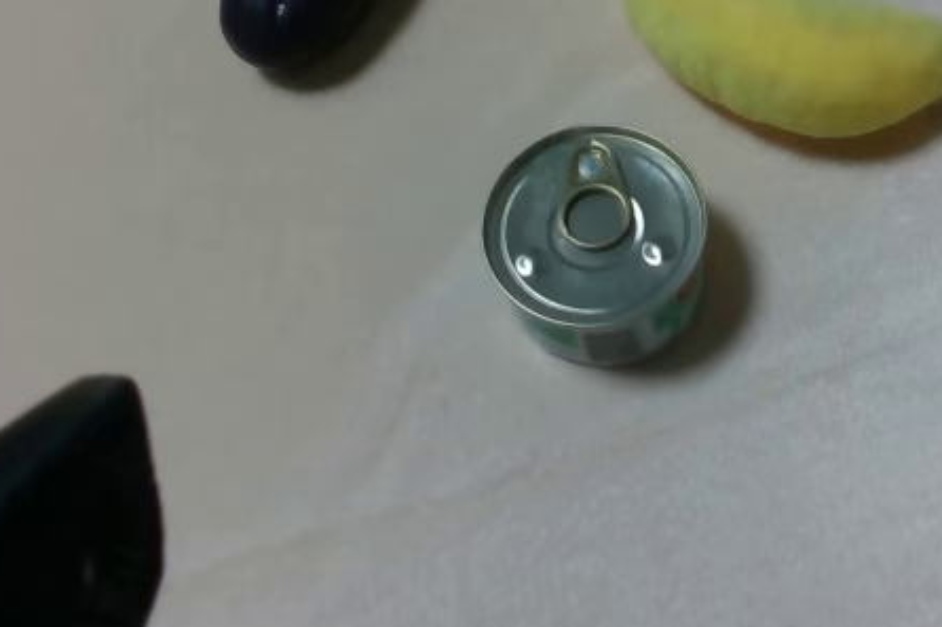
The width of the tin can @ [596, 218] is 0.061 meters.
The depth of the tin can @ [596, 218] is 0.356 meters.
